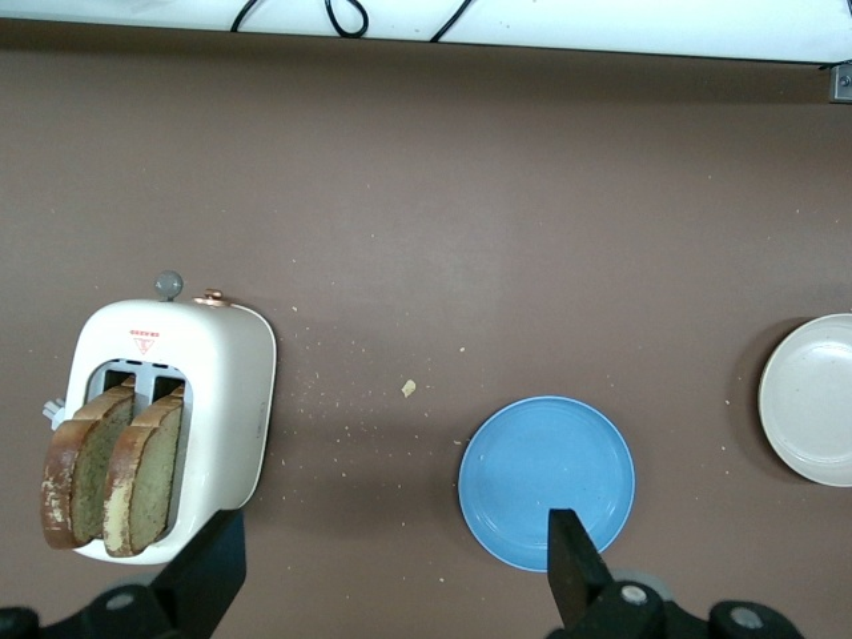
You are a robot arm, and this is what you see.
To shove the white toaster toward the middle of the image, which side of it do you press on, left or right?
Left
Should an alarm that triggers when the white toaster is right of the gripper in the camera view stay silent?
Yes
